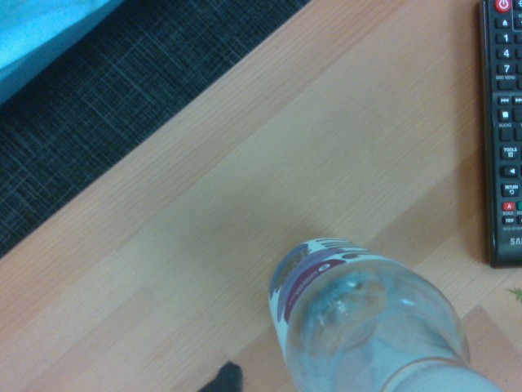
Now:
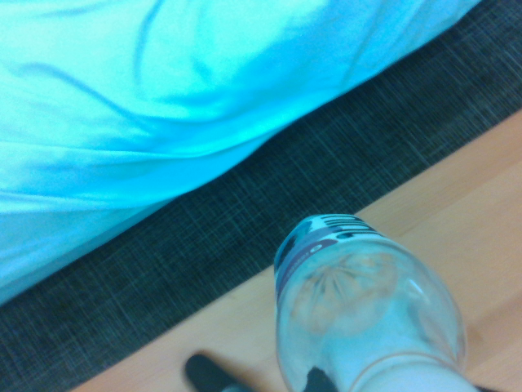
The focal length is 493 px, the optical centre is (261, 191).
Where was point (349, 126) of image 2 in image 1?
[152, 48]
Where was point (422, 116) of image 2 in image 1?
[241, 25]
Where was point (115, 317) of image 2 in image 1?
out of view
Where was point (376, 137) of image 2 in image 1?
[188, 59]
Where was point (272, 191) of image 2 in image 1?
[64, 146]
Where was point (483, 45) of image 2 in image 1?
out of view
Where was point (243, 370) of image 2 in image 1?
out of view
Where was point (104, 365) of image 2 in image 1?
out of view
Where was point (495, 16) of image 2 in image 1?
out of view
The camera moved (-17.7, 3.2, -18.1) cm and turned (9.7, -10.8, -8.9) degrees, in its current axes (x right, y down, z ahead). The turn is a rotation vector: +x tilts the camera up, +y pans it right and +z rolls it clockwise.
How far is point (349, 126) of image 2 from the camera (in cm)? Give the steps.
Match in image 1: (152, 48)
Lens distortion: small
Without the rotation = (152, 48) rotated by (-9.7, 10.8, 8.9) degrees = (264, 130)
Disparity in x = 264 − 349 = -85 px
Pixels from centre = 264 − 261 = 3 px
Depth = (focal length × move right − pixels from centre × move ahead) / disparity = (493 × (-17.7) − 3 × (-18.1)) / (-85) = (-8726.1 − (-54.3)) / (-85) = -8671.8 / (-85) = 102.0 cm
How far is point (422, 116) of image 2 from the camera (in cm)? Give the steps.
Match in image 1: (241, 25)
Lens distortion: small
Without the rotation = (241, 25) rotated by (-9.7, 10.8, 8.9) degrees = (352, 118)
Disparity in x = 352 − 422 = -70 px
Pixels from centre = 352 − 261 = 91 px
Depth = (focal length × move right − pixels from centre × move ahead) / disparity = (493 × (-17.7) − 91 × (-18.1)) / (-70) = (-8726.1 − (-1647.1)) / (-70) = -7079 / (-70) = 101.1 cm
